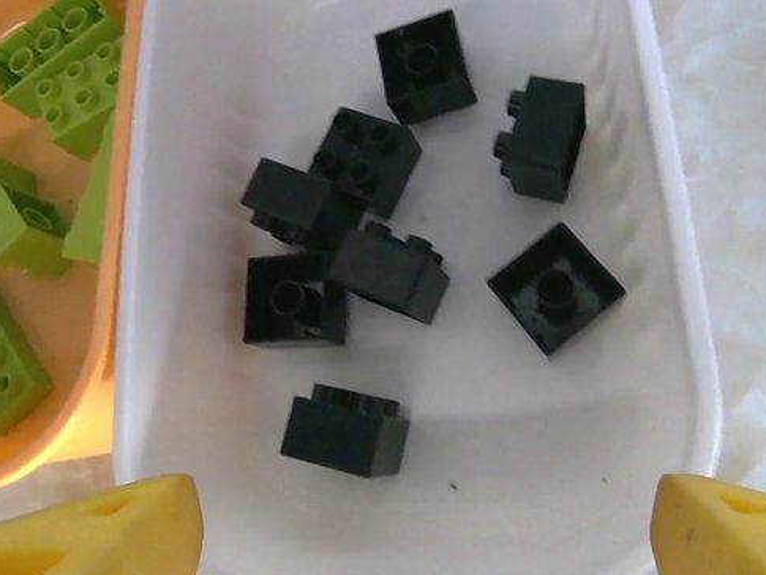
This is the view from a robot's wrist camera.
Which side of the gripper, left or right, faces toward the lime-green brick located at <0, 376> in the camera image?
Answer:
left
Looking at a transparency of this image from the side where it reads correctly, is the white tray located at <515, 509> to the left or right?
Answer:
right
